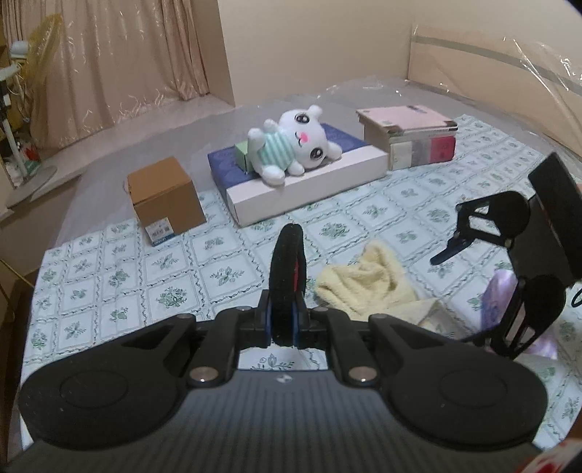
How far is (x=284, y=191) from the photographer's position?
50.6 centimetres

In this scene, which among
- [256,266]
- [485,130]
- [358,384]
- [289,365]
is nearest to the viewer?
[358,384]

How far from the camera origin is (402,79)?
4.951 feet

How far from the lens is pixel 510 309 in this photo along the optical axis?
0.581 ft

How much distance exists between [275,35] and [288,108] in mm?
444

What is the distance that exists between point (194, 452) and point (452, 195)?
2.059 feet

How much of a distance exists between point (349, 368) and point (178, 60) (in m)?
2.023

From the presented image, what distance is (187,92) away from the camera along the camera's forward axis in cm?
166.3

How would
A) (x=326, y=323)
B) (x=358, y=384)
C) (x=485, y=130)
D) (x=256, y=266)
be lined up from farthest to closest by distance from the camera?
(x=485, y=130) > (x=256, y=266) > (x=326, y=323) > (x=358, y=384)

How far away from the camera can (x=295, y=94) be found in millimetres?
1294

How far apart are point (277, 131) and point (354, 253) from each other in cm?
26.3

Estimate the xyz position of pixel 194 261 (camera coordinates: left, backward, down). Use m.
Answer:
(0.156, -0.453, 0.055)

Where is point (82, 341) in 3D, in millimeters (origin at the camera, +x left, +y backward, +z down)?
(328, -325, 181)

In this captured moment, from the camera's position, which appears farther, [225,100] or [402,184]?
[225,100]

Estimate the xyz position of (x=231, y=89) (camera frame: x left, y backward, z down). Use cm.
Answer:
(25.7, -118.6, -68.7)

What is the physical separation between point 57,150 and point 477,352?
2307 mm

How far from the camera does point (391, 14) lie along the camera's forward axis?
121.5 cm

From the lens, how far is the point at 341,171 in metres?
0.535

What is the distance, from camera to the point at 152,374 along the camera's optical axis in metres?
0.055

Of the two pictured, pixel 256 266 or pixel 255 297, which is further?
pixel 256 266

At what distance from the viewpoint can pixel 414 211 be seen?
0.490 meters

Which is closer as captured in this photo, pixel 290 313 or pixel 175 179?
pixel 290 313

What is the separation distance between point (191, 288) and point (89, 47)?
1.941 metres
